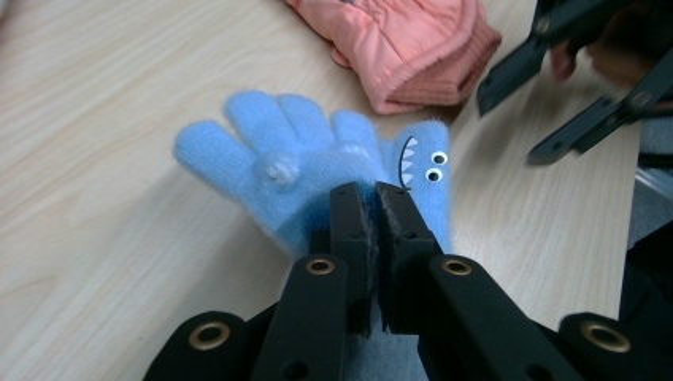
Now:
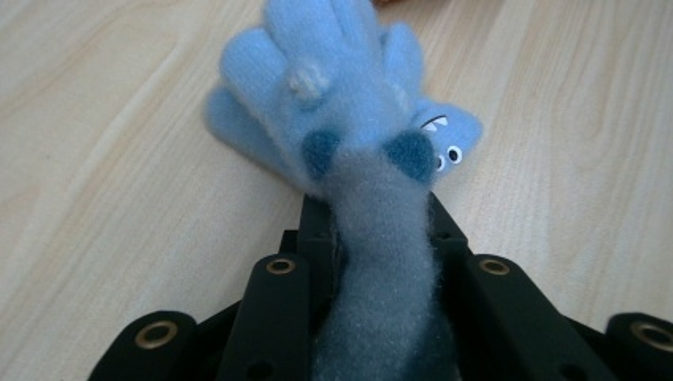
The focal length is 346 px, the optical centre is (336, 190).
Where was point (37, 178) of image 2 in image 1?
[134, 194]
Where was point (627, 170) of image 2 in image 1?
[532, 248]
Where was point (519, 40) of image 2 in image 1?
[471, 151]
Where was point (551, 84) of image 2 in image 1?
[489, 184]
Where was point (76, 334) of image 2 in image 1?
[151, 307]
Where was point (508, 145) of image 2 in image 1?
[457, 220]
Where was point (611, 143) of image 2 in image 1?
[524, 228]
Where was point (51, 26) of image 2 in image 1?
[156, 90]
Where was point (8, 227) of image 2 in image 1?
[111, 226]
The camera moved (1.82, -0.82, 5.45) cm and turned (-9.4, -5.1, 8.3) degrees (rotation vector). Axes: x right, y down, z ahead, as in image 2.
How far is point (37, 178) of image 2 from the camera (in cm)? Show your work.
Same point in image 1: (134, 194)
Lens distortion: small
Without the rotation = (134, 194) rotated by (9.4, 5.1, -8.3) degrees = (171, 164)
Shift in x = 171 − 37 = 134 px
Pixels from centre = 171 − 336 = -165 px
Depth = (focal length × move right − pixels from centre × move ahead) ÷ shift = (346 × 1.82 − (-165) × 5.45) ÷ 134 = (629.72 − (-899.25)) ÷ 134 = 1528.97 ÷ 134 = 11.4 cm
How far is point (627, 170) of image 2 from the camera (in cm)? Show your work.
Same point in image 1: (532, 248)
Lens distortion: small
Without the rotation = (532, 248) rotated by (9.4, 5.1, -8.3) degrees = (576, 160)
Shift in x = 576 − 627 = -51 px
Pixels from centre = 576 − 336 = 240 px
Depth = (focal length × move right − pixels from centre × move ahead) ÷ shift = (346 × 1.82 − 240 × 5.45) ÷ (-51) = (629.72 − 1308) ÷ (-51) = -678.28 ÷ (-51) = 13.3 cm
